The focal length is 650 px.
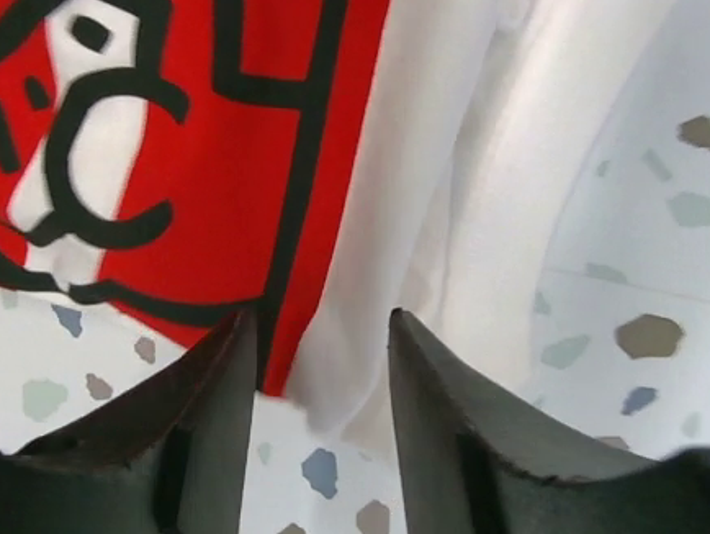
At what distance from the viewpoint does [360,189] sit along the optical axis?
178 mm

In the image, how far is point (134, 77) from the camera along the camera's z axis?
155 mm

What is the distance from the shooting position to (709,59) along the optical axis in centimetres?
17.5

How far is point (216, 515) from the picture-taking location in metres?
0.099

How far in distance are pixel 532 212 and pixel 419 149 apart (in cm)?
4.1

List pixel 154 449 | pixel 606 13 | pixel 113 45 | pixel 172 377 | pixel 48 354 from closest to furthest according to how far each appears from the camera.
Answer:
pixel 154 449 → pixel 172 377 → pixel 113 45 → pixel 606 13 → pixel 48 354

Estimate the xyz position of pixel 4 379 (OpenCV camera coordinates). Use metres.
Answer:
(-0.125, 0.040, 0.224)

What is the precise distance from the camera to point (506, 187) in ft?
0.620

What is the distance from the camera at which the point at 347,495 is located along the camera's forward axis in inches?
8.70

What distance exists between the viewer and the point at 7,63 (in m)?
0.153

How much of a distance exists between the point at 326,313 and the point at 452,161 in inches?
2.29

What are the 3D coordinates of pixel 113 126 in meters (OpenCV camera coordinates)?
(-0.062, -0.036, 0.161)

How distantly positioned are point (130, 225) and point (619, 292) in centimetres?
14.2

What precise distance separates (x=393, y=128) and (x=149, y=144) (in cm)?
6.4

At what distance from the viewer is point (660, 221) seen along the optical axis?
187 millimetres

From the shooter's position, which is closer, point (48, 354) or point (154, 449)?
point (154, 449)

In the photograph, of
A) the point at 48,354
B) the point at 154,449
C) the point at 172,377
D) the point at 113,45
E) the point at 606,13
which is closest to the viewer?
the point at 154,449

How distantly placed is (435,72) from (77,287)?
4.69 inches

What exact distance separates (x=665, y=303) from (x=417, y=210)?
79mm

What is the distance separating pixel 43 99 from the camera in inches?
6.18

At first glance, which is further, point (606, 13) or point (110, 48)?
point (606, 13)

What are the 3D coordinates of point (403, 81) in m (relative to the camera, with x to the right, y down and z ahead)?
(0.012, -0.048, 0.167)

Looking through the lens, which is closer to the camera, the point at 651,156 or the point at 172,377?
the point at 172,377
